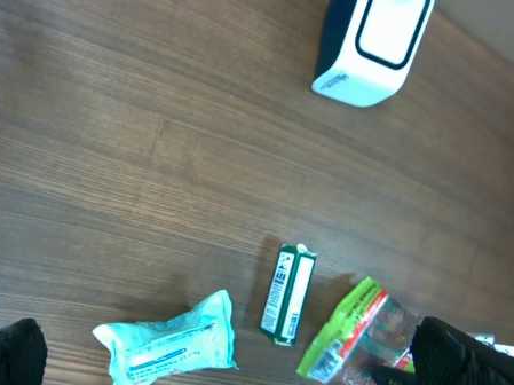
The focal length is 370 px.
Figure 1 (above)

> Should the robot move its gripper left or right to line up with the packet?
Left.
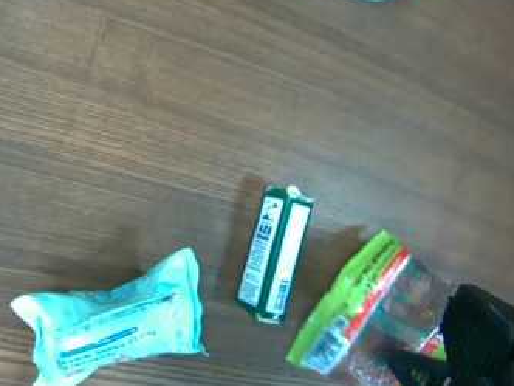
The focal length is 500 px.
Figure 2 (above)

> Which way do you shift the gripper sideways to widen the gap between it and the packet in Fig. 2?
Right.
